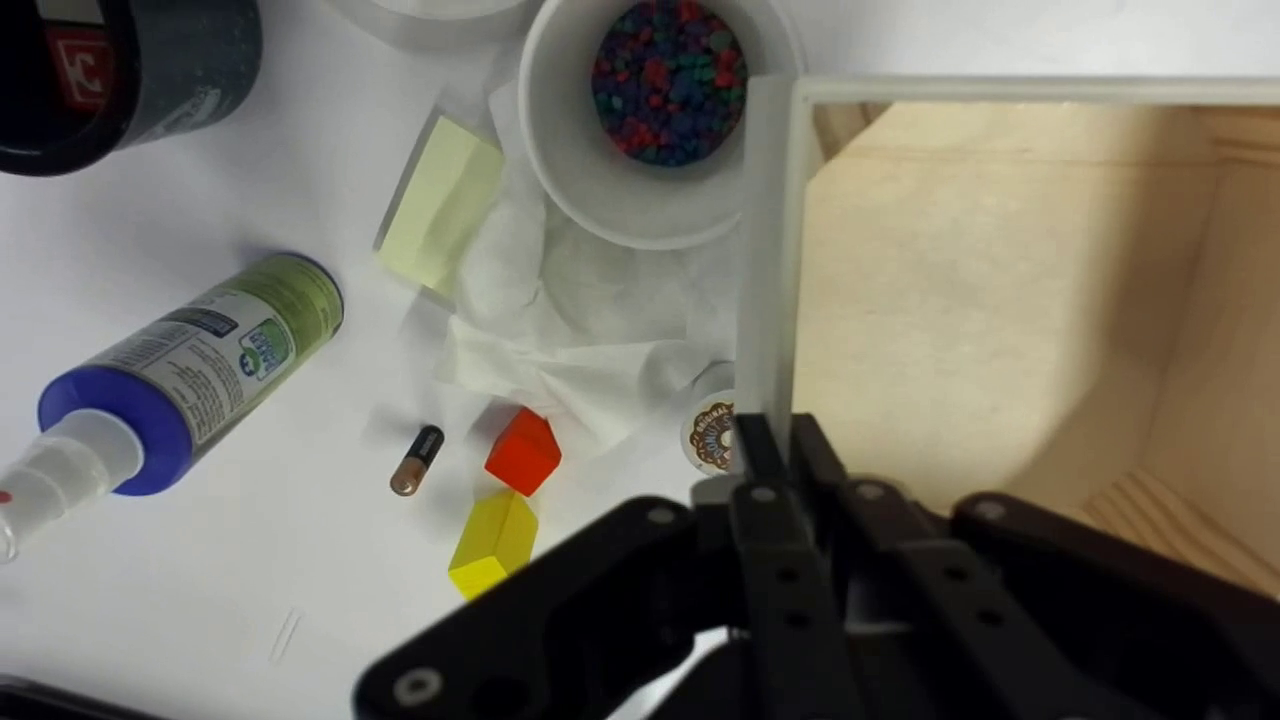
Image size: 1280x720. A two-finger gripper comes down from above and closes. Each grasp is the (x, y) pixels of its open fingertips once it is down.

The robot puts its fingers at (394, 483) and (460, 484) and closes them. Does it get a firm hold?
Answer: No

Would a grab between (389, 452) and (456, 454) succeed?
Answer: Yes

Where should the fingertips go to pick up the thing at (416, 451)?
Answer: [[390, 436], [453, 466]]

